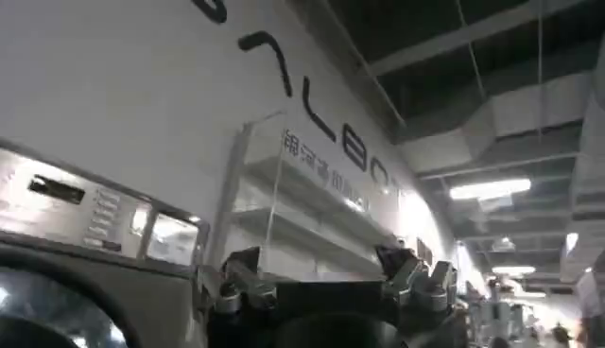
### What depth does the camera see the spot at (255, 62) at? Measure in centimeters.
Around 237.5 centimeters.

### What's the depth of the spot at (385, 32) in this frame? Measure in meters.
It's 3.980 meters away.

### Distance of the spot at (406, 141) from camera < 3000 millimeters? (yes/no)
No

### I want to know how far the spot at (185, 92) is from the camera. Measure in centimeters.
Roughly 180.2 centimeters from the viewpoint.

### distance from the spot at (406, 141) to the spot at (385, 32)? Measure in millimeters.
Around 1653 millimeters, point to point.

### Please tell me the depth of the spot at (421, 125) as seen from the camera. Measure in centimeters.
Somewhere near 481.3 centimeters.

